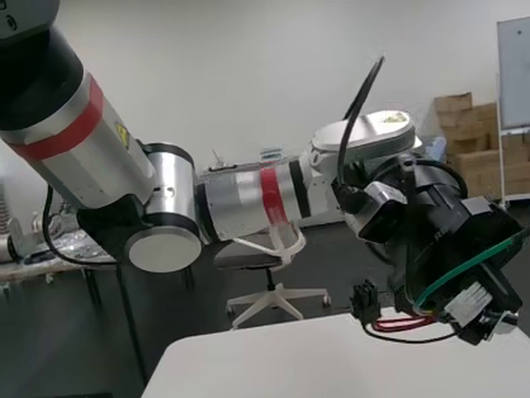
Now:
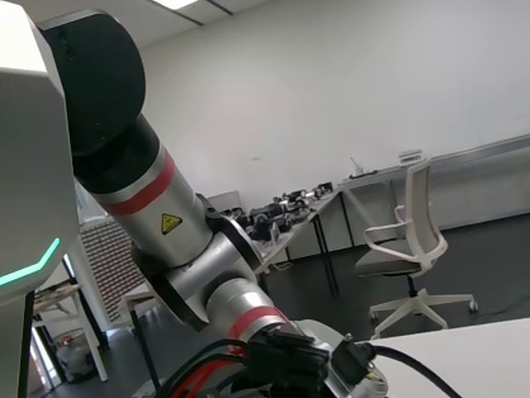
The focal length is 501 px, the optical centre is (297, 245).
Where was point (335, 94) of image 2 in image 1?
[199, 83]
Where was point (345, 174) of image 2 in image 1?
[205, 166]
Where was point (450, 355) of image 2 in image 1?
[328, 340]
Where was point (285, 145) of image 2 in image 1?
[143, 130]
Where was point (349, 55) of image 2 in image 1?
[215, 45]
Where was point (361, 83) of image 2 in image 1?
[226, 75]
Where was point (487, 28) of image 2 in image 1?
[347, 40]
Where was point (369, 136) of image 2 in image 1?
[231, 130]
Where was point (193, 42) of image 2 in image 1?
hidden
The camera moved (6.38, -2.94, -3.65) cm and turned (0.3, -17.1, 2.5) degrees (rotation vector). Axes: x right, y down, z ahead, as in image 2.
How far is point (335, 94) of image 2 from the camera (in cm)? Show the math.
In image 1: (199, 83)
Lens distortion: small
Without the rotation = (199, 83) rotated by (-0.3, 17.1, -2.5) degrees = (343, 89)
Parallax in x = 343 - 335 = 8 px, too small to triangulate
Depth ≈ 483.7 cm
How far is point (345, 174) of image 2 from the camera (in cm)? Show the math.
In image 1: (205, 166)
Lens distortion: small
Without the rotation = (205, 166) rotated by (-0.3, 17.1, -2.5) degrees = (353, 170)
Parallax in x = 353 - 345 = 8 px, too small to triangulate
Depth ≈ 497.1 cm
